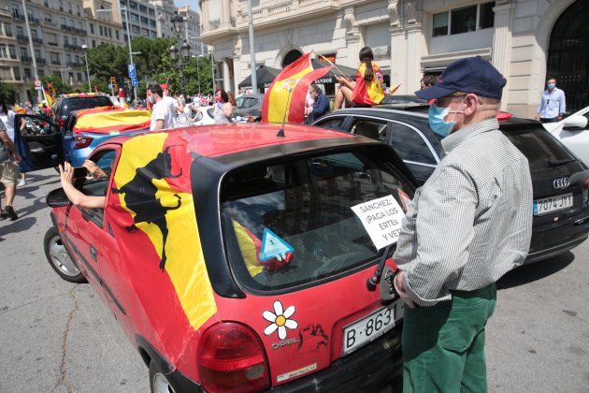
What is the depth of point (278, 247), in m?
1.879
